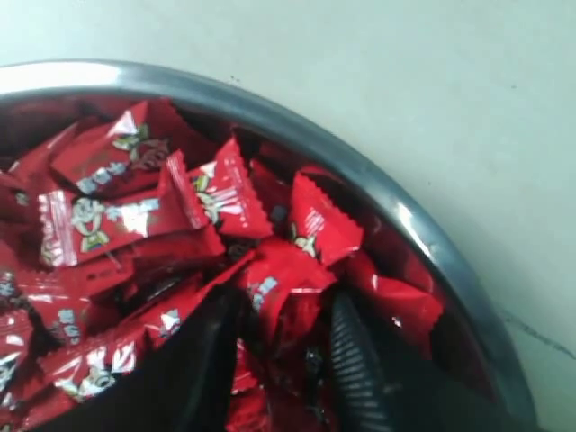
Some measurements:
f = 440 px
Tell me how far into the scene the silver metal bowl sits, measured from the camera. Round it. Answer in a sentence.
Along the camera's viewing axis, the silver metal bowl is 4 inches out.
